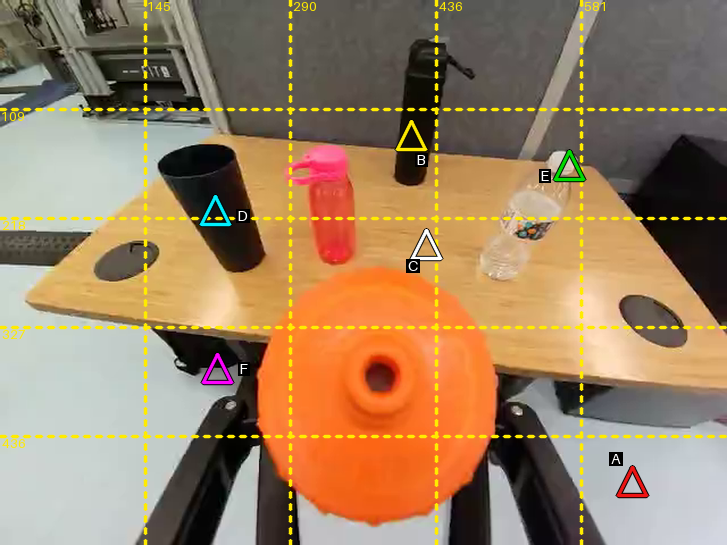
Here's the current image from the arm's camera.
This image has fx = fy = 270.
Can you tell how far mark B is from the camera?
about 54.0 centimetres
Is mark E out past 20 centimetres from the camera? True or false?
true
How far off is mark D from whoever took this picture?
about 34.1 centimetres
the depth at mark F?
about 103.3 centimetres
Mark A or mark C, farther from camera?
mark A
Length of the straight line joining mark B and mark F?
about 103.6 centimetres
